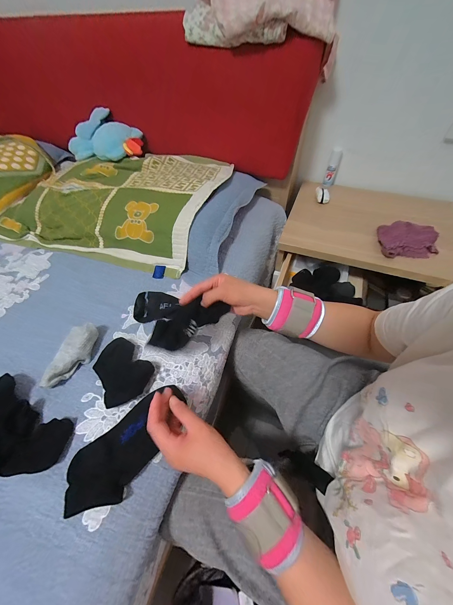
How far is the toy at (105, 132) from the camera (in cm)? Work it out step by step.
Endpoints: (69, 140), (143, 139)
Real span ≈ 24.6 cm
Span in pixels = √((143 - 69)² + (140 - 139)²) = 74 px
Focal length ≈ 230 px
Distance = focal length × real span / span in pixels = 230 × 24.6 / 74 = 76.5 cm
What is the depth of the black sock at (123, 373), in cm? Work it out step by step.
Endpoints: (105, 407), (152, 363)
Real span ≈ 11.8 cm
Span in pixels = √((152 - 105)² + (407 - 363)²) = 64 px
Distance = focal length × real span / span in pixels = 230 × 11.8 / 64 = 42.4 cm
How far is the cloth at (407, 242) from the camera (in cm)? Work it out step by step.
Endpoints: (376, 235), (439, 235)
Real span ≈ 17.8 cm
Span in pixels = 439 - 376 = 63 px
Distance = focal length × real span / span in pixels = 230 × 17.8 / 63 = 65.0 cm
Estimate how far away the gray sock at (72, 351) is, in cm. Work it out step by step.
Endpoints: (90, 323), (49, 388)
Real span ≈ 14.7 cm
Span in pixels = √((90 - 49)² + (388 - 323)²) = 77 px
Distance = focal length × real span / span in pixels = 230 × 14.7 / 77 = 43.9 cm
